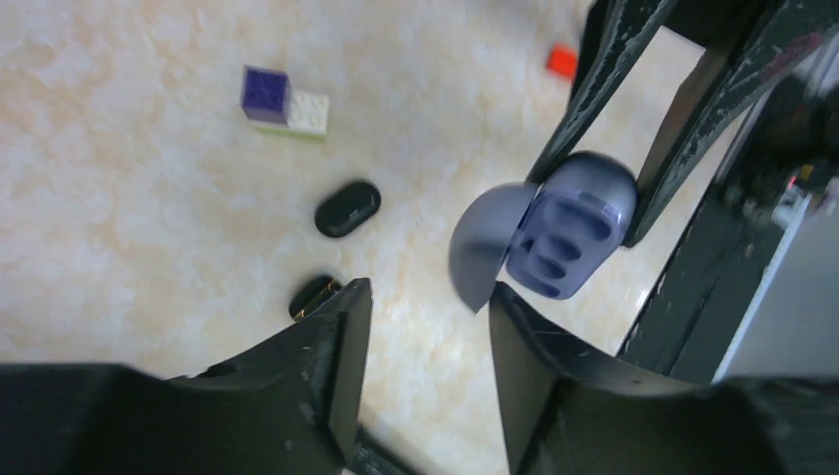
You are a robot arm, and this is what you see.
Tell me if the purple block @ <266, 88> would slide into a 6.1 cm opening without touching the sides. yes
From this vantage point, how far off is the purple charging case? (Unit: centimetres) 11.9
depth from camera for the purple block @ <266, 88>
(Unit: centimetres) 32.8
